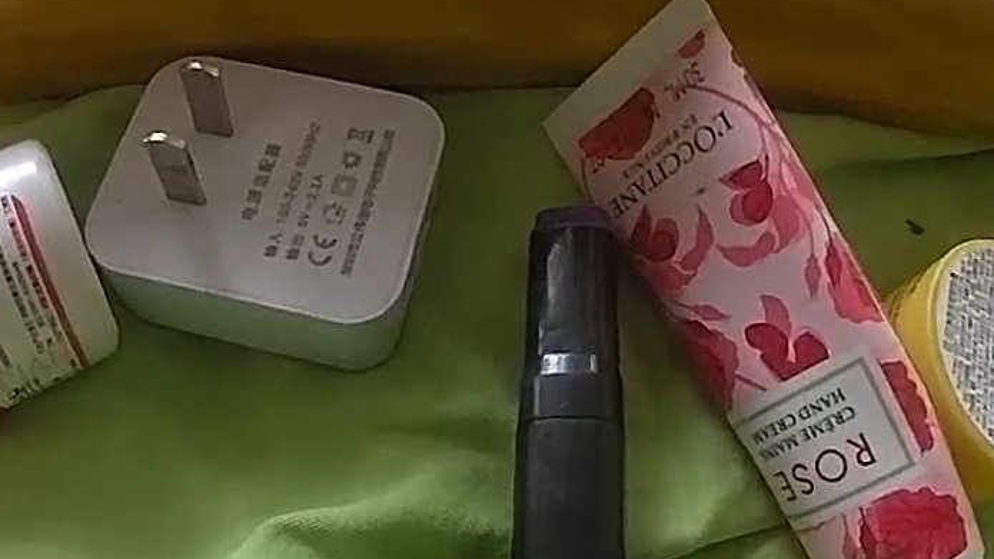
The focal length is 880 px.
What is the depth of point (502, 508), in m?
0.118
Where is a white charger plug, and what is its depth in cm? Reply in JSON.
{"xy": [272, 232], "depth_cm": 11.8}
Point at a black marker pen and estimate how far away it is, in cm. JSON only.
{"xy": [558, 432], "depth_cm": 11.5}
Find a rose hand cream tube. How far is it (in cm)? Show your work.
Position in the image: (765, 318)
Opposite edges: (705, 384), (872, 285)
Size in pixels = sqrt((872 - 705)^2 + (384 - 285)^2) = 194 px
Actual size ≈ 2.8 cm
Distance = focal length * actual size / size in pixels = 880 * 2.8 / 194 = 12.7 cm
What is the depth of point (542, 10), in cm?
12.6
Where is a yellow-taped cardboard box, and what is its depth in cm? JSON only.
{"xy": [465, 32], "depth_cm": 12.9}
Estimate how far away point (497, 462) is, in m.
0.122
